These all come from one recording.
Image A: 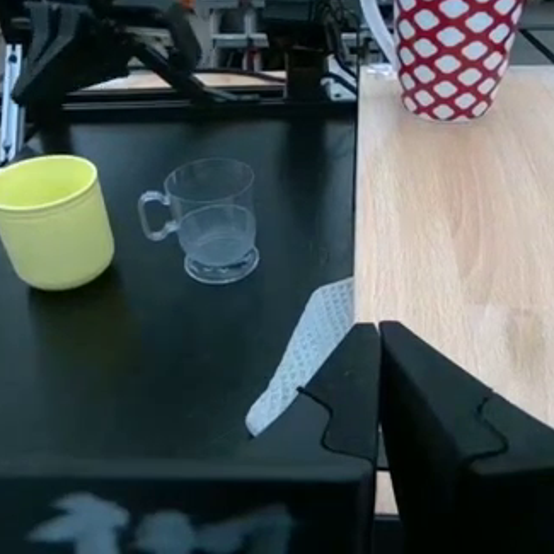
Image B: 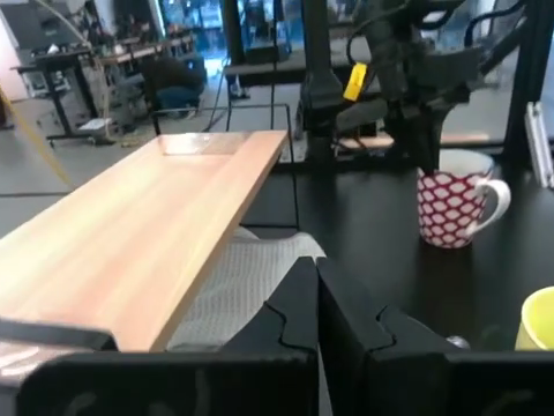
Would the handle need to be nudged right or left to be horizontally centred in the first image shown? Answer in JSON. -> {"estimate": "left"}
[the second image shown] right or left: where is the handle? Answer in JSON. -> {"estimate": "right"}
